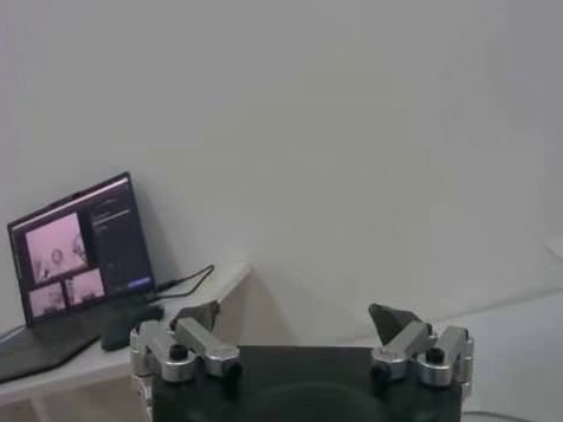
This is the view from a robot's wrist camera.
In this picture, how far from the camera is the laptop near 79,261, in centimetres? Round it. Maybe 83 cm.
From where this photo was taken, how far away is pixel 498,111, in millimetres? The camera is 619 mm from pixel 498,111.
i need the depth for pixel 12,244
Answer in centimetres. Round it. About 89 cm.
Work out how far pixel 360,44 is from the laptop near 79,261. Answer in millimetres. Approximately 708 mm.
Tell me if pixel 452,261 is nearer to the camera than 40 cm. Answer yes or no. No
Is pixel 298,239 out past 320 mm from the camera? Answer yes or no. Yes
